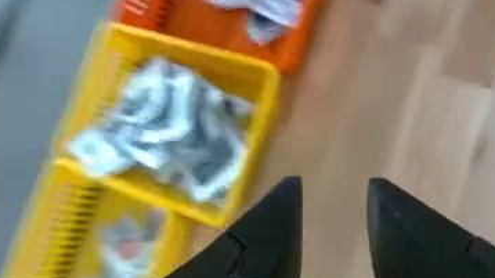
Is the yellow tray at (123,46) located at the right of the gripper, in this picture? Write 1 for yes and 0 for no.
0
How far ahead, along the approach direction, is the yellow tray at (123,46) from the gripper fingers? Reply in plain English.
The forward offset of the yellow tray at (123,46) from the gripper's fingertips along the gripper's pointing direction is 0.258m.
